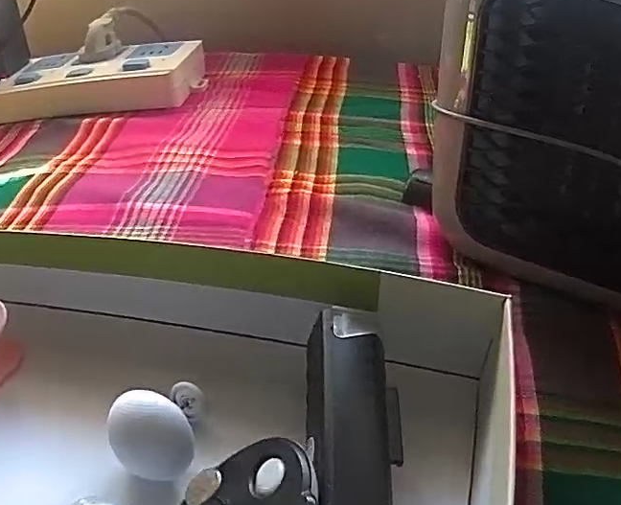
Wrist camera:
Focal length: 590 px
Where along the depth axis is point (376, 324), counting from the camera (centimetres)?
~16.5 cm
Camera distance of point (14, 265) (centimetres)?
~19.6 cm
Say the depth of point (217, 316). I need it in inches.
~7.4 in
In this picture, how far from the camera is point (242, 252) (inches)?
~6.8 in
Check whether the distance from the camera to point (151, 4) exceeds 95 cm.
no
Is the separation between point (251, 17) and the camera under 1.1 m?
yes
